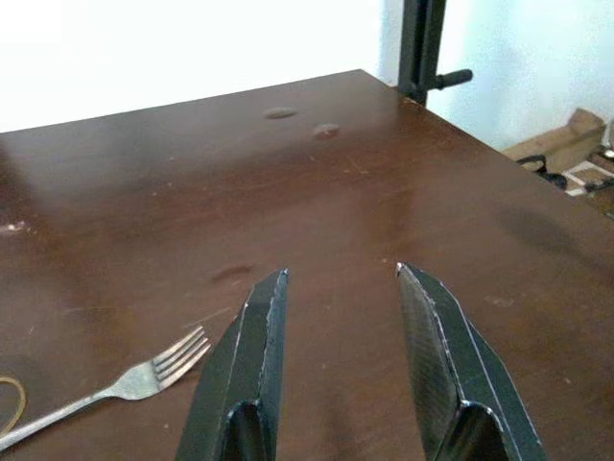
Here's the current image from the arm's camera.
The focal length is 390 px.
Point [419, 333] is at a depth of 89 millimeters.
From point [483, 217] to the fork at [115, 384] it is 308 millimeters.
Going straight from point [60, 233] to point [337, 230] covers 266 millimeters.
